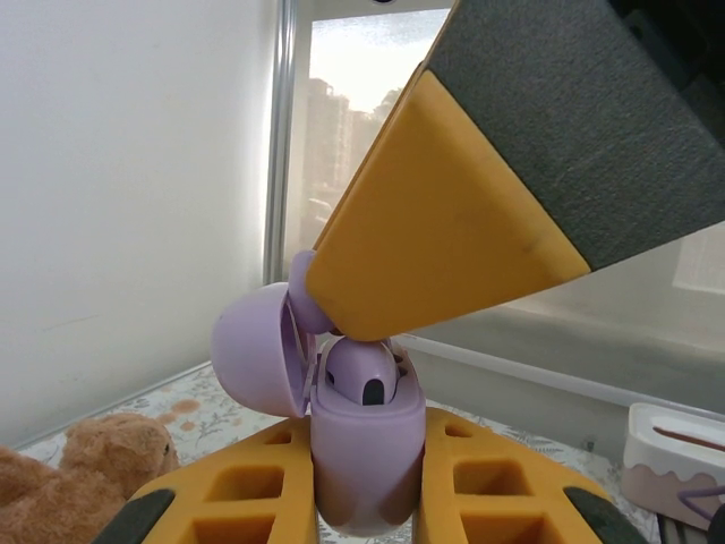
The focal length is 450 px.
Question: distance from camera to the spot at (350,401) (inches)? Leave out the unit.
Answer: 3.0

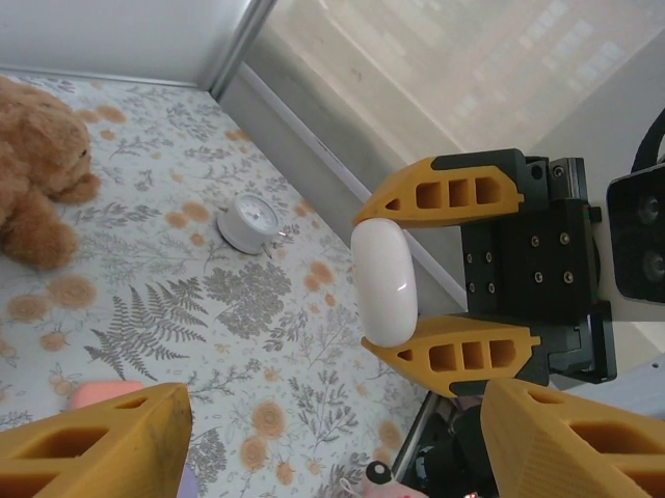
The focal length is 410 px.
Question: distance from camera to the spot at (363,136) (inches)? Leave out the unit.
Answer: 32.9

